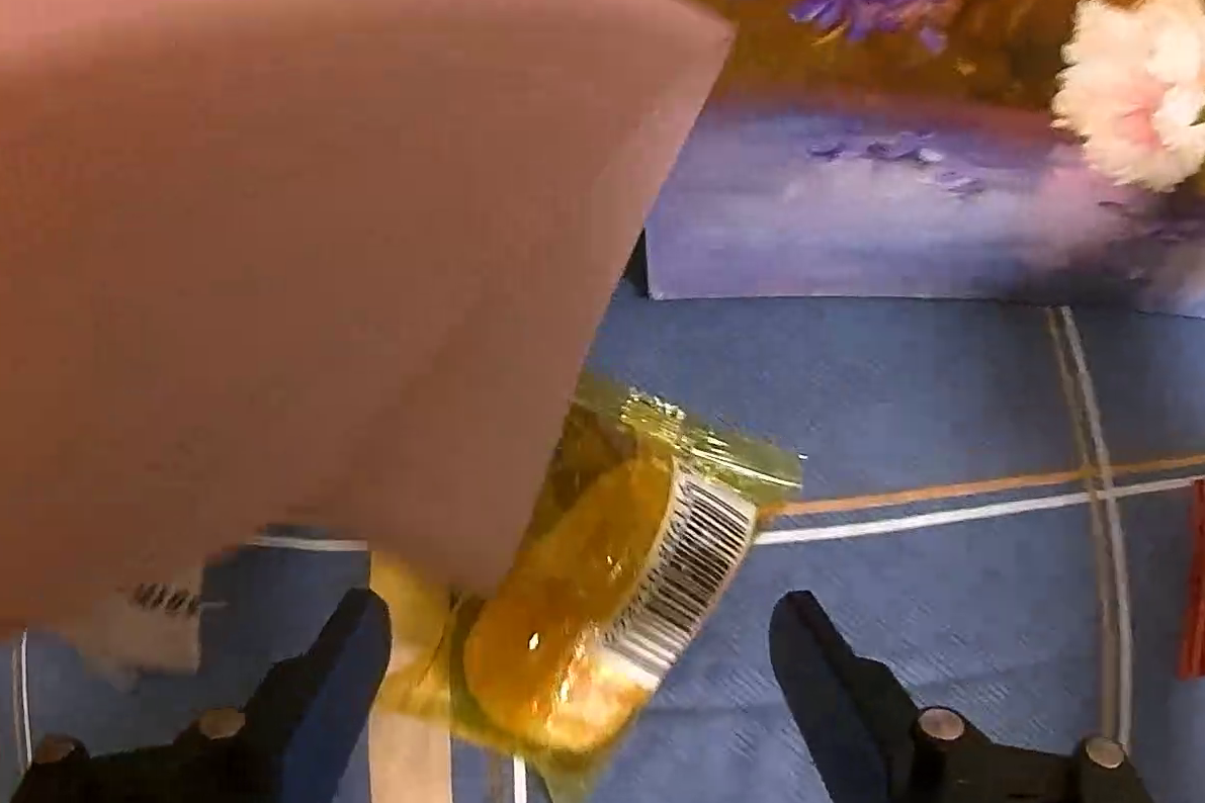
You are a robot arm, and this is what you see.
longest side of the white barcode label at 709,525: 0.048 meters.
sensor-to-white barcode label at 709,525 distance: 0.134 meters.
